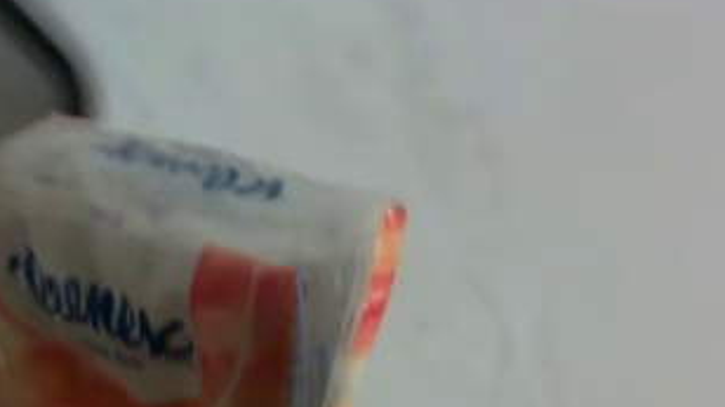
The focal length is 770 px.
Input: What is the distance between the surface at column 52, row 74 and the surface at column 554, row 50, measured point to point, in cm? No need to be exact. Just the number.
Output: 12
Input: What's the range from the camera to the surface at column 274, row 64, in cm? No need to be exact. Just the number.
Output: 20
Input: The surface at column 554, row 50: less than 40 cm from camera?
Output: yes
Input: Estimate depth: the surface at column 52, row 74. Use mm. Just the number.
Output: 148
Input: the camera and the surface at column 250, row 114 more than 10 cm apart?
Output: yes
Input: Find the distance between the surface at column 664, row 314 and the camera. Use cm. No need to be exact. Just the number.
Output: 27
